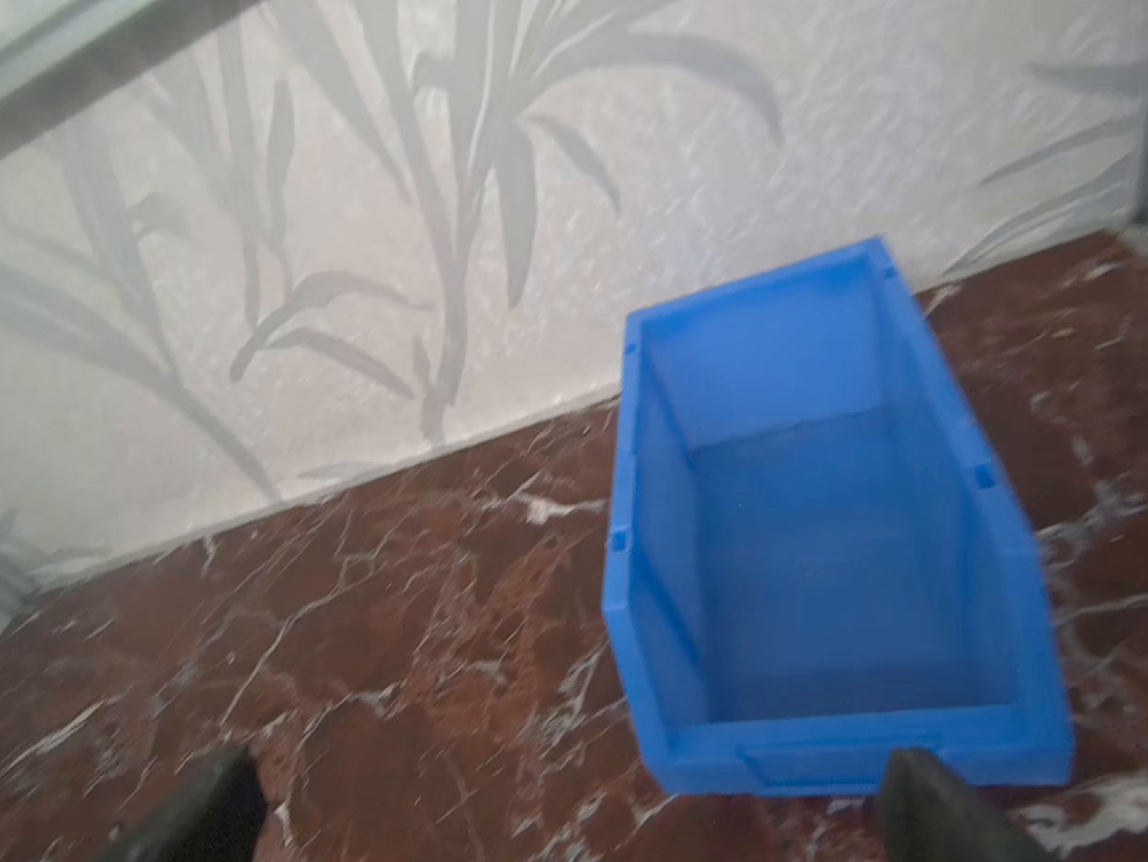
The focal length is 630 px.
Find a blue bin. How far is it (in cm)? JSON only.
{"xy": [830, 614], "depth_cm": 33.1}
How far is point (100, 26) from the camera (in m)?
0.389
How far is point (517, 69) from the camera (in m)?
0.434
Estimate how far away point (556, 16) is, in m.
0.416
